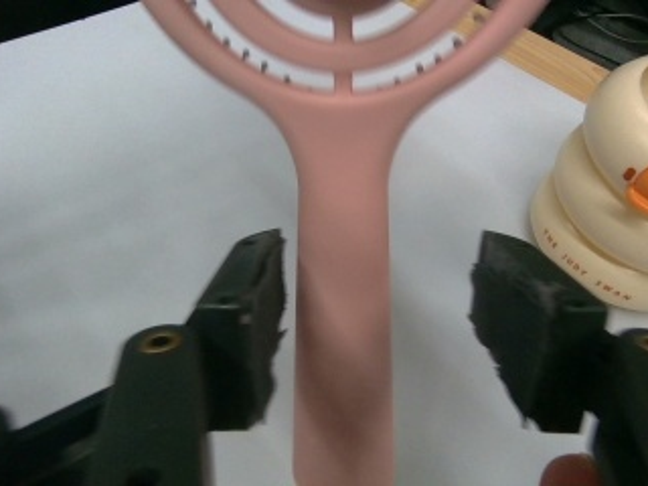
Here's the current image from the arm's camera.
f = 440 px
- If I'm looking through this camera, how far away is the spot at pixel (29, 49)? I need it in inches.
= 14.1
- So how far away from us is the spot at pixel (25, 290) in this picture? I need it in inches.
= 9.2
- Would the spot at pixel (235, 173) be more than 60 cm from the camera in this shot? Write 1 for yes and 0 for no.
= 0
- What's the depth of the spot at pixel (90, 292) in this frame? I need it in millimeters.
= 233
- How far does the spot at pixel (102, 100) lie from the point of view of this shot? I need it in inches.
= 12.8
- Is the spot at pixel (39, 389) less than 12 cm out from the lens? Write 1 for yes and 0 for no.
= 0
